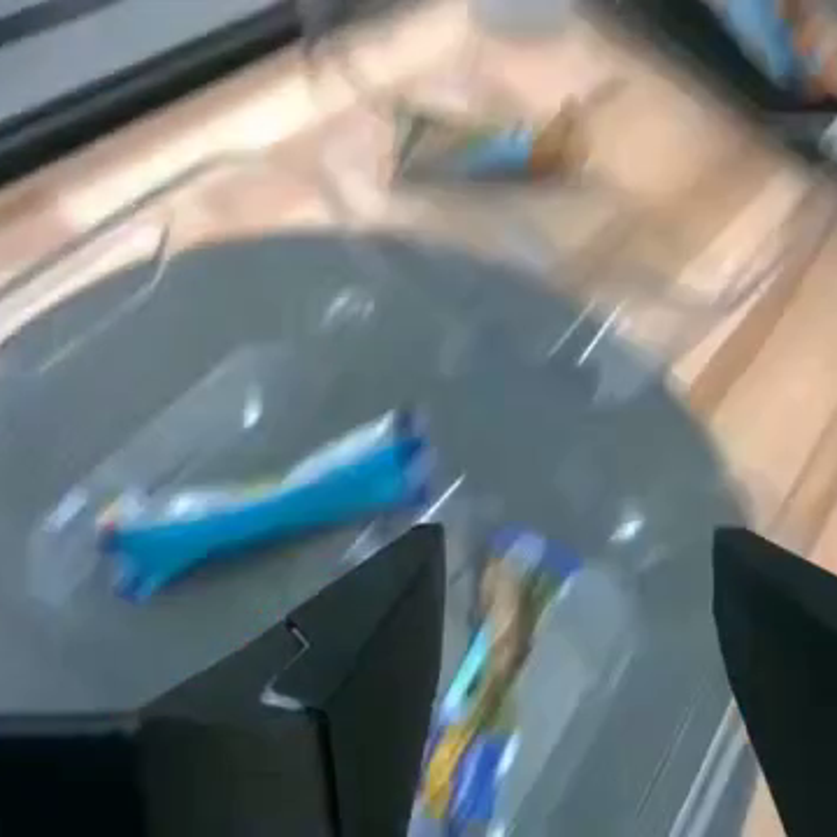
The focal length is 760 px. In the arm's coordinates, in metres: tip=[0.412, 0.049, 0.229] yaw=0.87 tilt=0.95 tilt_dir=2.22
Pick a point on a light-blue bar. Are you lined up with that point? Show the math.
Light-blue bar: pixel (263, 503)
Where the gripper would land if lowered straight down: (371, 772)
Error right in the image ≈ -0.056 m
Error up in the image ≈ 0.088 m
Image right, in the arm's axes = (cos(yaw), sin(yaw)) = (cos(0.87), sin(0.87)) = (0.645, 0.764)
Image up, in the arm's axes = (-sin(yaw), cos(yaw)) = (-0.764, 0.645)
Move = error right · image right + error up · image up = -0.056 · (0.645, 0.764) + 0.088 · (-0.764, 0.645) = (-0.103, 0.014) m
New position = tip + move = (0.412, 0.049) + (-0.103, 0.014) = (0.309, 0.063) m
Length of the move = √((-0.103)² + 0.014²) = 0.104 m
Lined up (within 0.02 m)? 0.104 ≥ 0.02, so no
